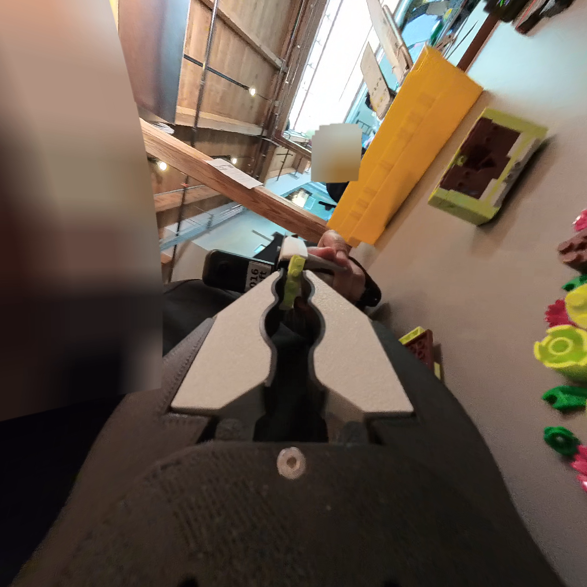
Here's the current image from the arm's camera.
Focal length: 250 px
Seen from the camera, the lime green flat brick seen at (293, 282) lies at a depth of 15 cm.
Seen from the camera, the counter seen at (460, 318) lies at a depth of 15 cm.
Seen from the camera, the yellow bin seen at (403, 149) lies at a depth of 39 cm.
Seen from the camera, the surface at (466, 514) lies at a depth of 4 cm.
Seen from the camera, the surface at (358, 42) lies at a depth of 473 cm.
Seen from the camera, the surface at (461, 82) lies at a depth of 34 cm.
